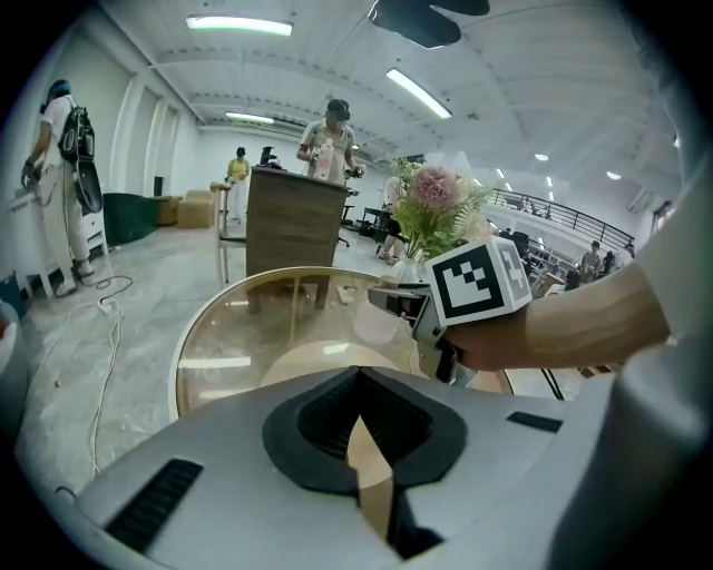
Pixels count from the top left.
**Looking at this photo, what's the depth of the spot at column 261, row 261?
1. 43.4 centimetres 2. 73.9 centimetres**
2

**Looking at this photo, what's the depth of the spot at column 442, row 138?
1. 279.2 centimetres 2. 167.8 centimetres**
1

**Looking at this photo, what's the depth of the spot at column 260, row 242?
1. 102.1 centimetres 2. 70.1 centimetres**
2

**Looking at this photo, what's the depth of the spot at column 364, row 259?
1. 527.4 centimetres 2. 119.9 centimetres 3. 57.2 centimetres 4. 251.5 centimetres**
4

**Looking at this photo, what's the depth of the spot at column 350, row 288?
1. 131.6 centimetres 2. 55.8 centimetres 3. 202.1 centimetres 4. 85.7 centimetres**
2

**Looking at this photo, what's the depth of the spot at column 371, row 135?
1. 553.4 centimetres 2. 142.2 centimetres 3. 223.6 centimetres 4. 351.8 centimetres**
4

